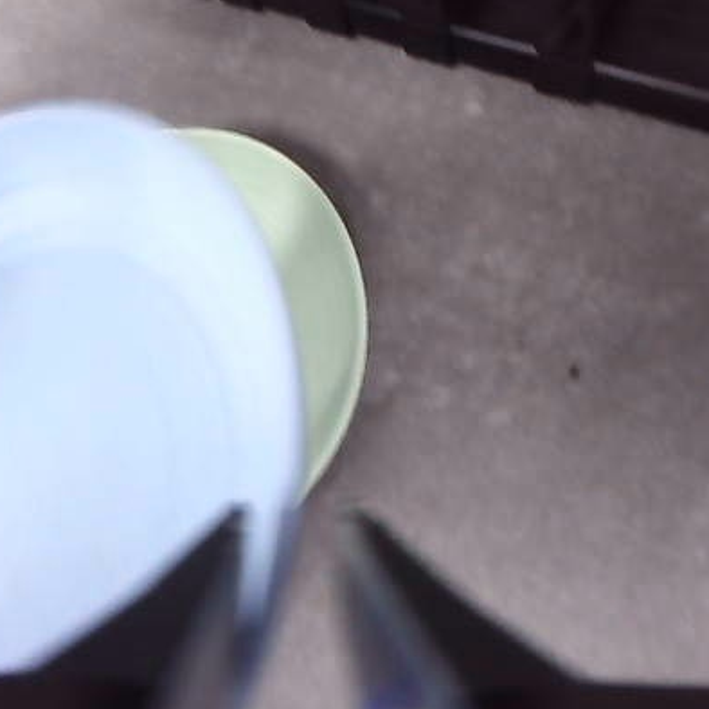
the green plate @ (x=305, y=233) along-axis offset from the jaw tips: 247mm.
